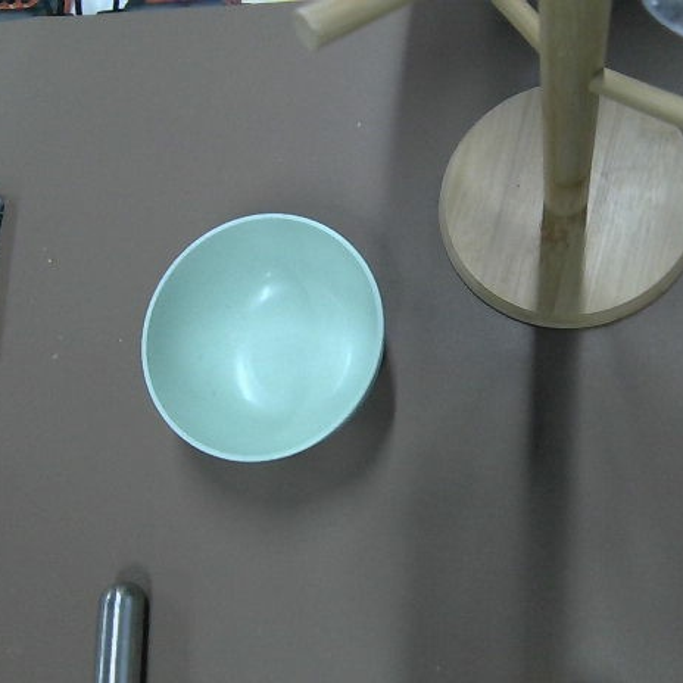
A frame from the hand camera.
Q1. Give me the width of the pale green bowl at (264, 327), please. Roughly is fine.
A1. Approximately 0.13 meters

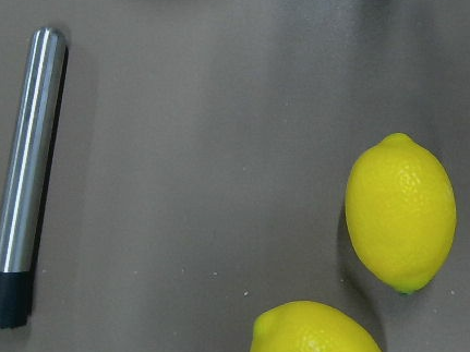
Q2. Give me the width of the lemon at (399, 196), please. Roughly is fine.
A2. Approximately 0.07 meters

